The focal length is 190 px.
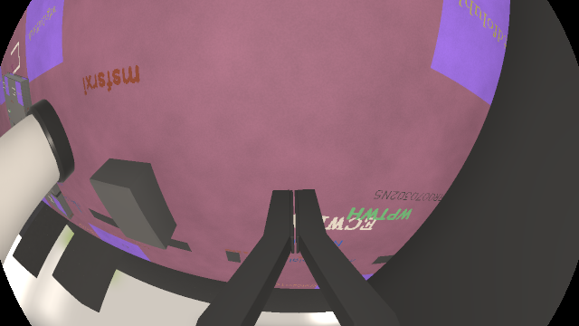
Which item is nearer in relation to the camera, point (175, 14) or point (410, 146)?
point (175, 14)

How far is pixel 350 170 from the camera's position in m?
0.103

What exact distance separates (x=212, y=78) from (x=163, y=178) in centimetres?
7.7

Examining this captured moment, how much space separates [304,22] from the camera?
0.201ft

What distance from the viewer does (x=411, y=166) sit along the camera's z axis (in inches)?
3.98

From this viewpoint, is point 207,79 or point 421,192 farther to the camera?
point 421,192

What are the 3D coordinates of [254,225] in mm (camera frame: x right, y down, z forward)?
(-25, 46, 131)

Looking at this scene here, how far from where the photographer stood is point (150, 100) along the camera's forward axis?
77 mm

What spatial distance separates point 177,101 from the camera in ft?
0.260

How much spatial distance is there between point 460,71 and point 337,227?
0.132 meters

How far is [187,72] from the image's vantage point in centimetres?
7.2

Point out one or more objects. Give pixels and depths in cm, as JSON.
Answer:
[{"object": "block", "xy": [135, 201], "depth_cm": 8.3}]

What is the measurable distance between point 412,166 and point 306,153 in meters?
0.069

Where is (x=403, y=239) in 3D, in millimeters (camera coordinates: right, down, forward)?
(110, 74, 151)

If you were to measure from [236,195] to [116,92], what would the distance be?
10.0 cm

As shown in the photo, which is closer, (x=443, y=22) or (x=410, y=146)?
(x=443, y=22)

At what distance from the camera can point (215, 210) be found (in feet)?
0.402

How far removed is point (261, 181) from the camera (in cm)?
10.7
